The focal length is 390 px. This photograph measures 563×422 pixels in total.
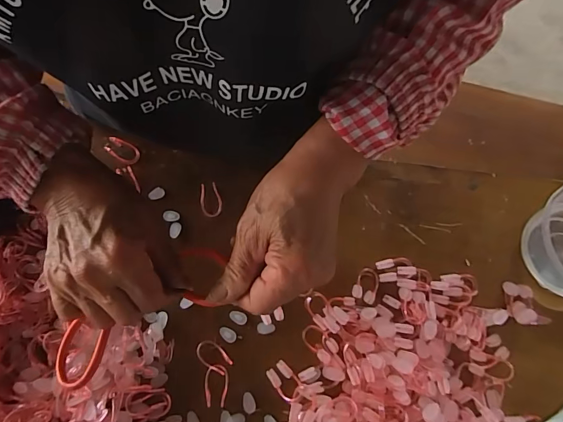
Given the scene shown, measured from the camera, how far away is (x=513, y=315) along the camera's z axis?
0.398 m

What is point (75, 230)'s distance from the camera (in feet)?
0.798

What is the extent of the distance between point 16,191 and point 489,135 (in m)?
0.776

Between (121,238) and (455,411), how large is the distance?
0.320 meters

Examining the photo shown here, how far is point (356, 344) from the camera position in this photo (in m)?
0.370

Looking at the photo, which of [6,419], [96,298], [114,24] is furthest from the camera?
[6,419]

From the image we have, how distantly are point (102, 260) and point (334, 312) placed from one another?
0.220 m

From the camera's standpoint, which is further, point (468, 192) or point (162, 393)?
point (468, 192)

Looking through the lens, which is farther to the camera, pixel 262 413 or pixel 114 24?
pixel 262 413

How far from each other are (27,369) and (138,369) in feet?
0.332

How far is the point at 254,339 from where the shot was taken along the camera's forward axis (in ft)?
1.233

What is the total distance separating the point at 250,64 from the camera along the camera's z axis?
0.205m

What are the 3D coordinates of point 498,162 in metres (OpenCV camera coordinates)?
(0.383, -0.086, 0.749)

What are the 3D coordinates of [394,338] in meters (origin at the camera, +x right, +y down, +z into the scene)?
(0.102, 0.117, 0.372)

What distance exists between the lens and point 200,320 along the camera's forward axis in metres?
0.384

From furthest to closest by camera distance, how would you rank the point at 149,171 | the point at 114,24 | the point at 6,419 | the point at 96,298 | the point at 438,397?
the point at 149,171 > the point at 438,397 > the point at 6,419 > the point at 96,298 > the point at 114,24

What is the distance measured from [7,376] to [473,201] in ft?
1.614

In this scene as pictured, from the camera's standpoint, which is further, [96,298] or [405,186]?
[405,186]

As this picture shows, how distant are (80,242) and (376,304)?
27.7 centimetres

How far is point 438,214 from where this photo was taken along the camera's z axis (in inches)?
17.07

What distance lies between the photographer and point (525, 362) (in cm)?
40.0

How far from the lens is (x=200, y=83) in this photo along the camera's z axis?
0.240 m

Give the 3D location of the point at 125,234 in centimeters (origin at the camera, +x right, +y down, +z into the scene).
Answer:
(-10.3, 1.6, 24.7)
